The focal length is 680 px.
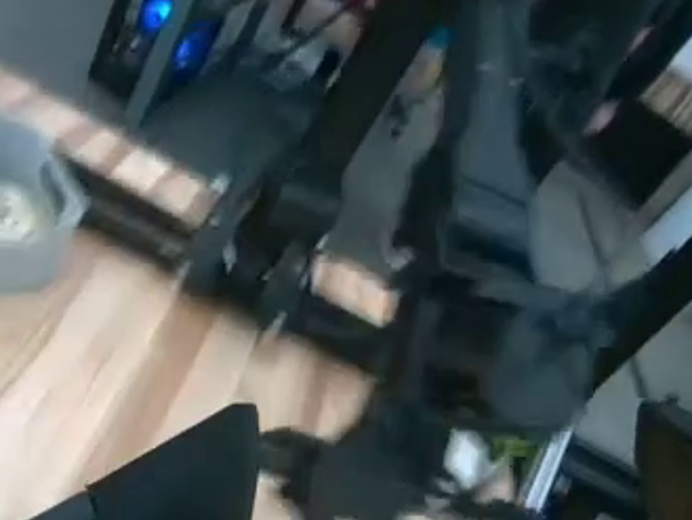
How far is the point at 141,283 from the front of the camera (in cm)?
67.9

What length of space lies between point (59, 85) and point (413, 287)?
247.0 cm

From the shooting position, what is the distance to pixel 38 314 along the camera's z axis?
589mm

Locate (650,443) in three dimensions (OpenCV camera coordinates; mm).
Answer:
(46, 28, 98)

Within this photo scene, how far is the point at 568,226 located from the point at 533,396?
4100 mm

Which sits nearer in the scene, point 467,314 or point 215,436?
point 215,436

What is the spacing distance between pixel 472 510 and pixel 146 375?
336 millimetres

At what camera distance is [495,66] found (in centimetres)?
42.6

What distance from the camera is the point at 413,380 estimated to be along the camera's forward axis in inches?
14.06

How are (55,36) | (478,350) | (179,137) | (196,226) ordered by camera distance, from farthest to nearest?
(55,36)
(179,137)
(196,226)
(478,350)

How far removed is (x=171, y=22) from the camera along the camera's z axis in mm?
1926

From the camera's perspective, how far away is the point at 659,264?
63.4 centimetres

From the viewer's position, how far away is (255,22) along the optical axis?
2975mm

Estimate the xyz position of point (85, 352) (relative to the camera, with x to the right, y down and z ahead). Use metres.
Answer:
(-0.217, 0.078, 0.581)

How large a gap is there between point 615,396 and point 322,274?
2428mm

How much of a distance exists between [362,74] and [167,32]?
1.531 meters

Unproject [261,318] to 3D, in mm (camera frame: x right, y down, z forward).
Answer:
(-86, 62, 711)

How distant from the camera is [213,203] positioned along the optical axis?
0.845m

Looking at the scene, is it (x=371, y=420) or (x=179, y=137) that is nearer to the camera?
(x=371, y=420)

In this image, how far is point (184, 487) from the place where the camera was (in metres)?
0.075

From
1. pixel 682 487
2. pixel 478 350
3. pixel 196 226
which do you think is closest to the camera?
pixel 682 487

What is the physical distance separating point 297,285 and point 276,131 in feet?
6.749

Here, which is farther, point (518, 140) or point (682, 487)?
point (518, 140)
